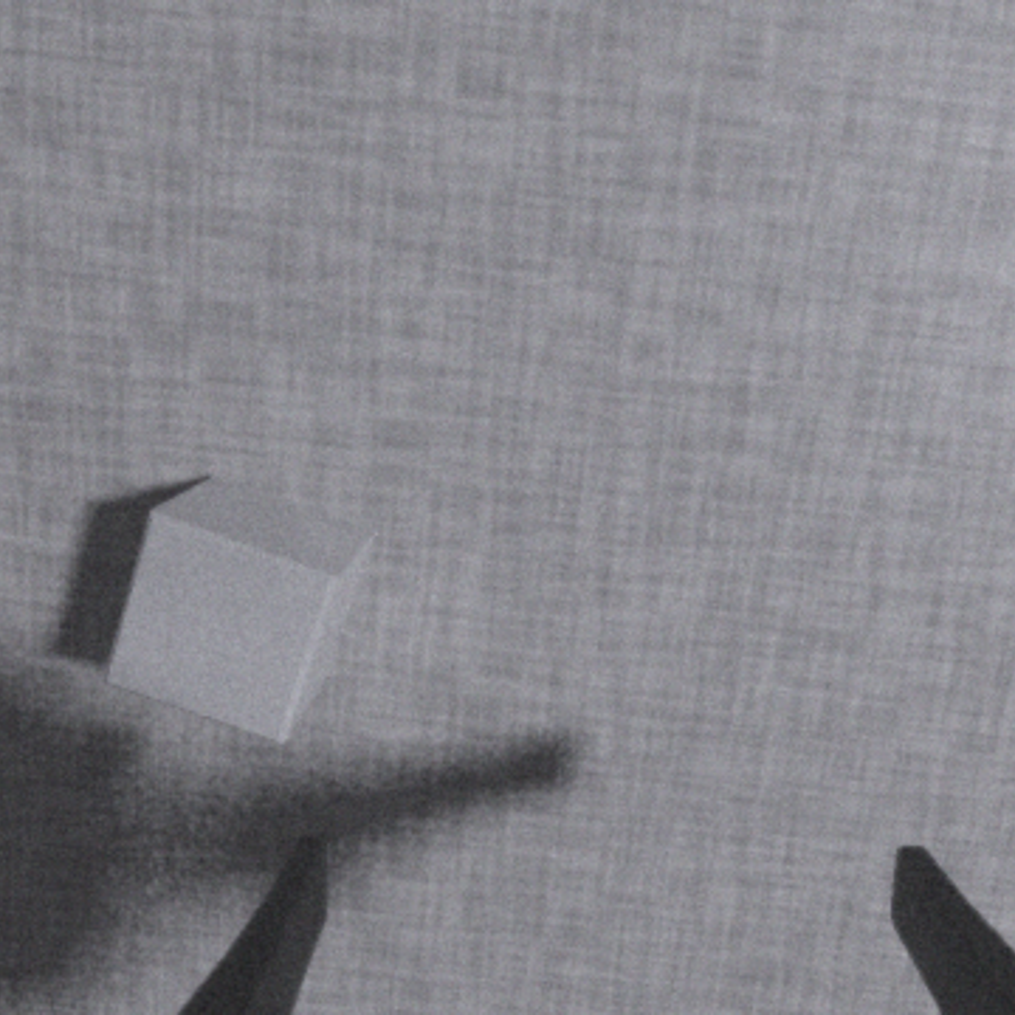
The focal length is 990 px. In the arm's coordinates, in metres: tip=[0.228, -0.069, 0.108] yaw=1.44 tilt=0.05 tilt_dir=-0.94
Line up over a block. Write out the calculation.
Block: at (238, 607)
Going straight down, the gripper lands at: (605, 692)
Gap right in the picture: about -0.059 m
Gap up in the picture: about 0.025 m
Picture right, in the arm's axes = (cos(yaw), sin(yaw)) = (cos(1.44), sin(1.44)) = (0.130, 0.991)
Picture up, in the arm's axes = (-sin(yaw), cos(yaw)) = (-0.991, 0.130)
Move = gap right * picture right + gap up * picture up = -0.059 * (0.130, 0.991) + 0.025 * (-0.991, 0.130) = (-0.032, -0.055) m
Target = tip + move = (0.228, -0.069) + (-0.032, -0.055) = (0.196, -0.124) m
Length of the move = sqrt((-0.032)^2 + (-0.055)^2) = 0.064 m
Lined up already (within 0.02 m)? 0.064 >= 0.02, so no
